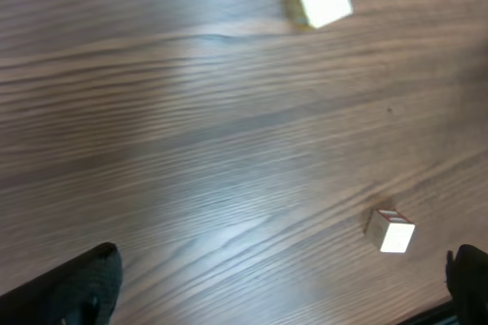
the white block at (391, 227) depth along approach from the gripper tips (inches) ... 6.4
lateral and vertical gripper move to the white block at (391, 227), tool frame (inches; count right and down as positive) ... [+4.0, +4.9]
